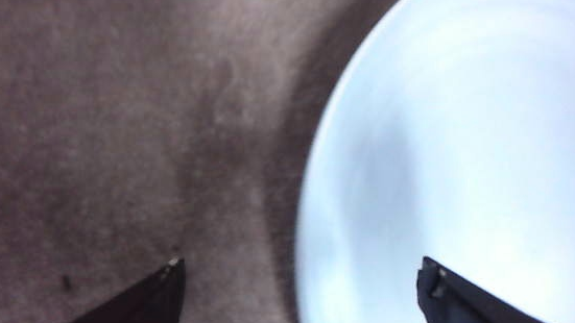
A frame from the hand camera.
* **TCP move to the plate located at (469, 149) (L/R, U/D, F/B):** right: 2.3in; up: 0.9in; forward: 1.7in
